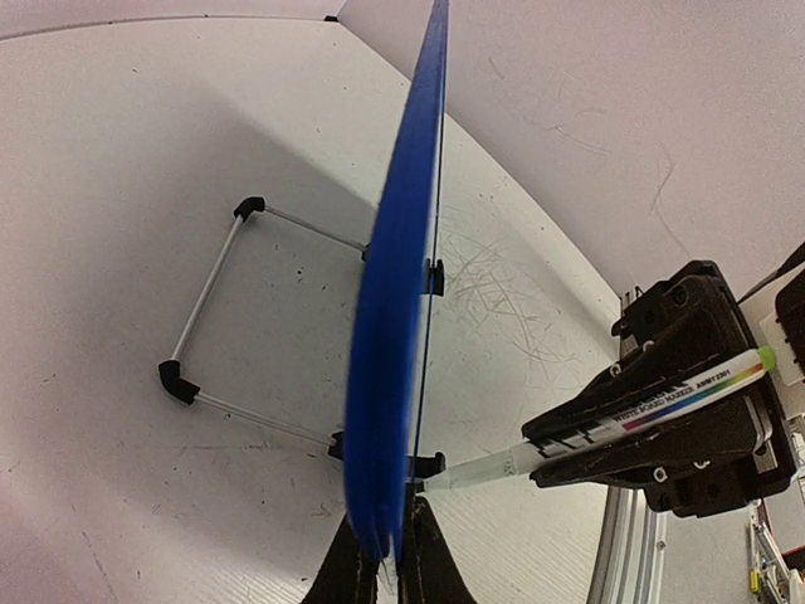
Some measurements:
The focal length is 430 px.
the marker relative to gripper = right 9.2 centimeters, up 1.0 centimeters, forward 2.4 centimeters
